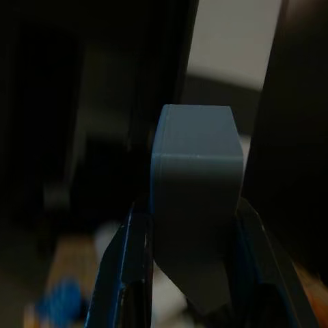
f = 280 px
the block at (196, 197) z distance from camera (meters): 0.08
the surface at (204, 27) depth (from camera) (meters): 0.81
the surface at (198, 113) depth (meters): 0.09
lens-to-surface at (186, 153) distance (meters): 0.07
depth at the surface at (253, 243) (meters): 0.07
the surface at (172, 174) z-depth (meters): 0.08
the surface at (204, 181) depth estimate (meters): 0.08
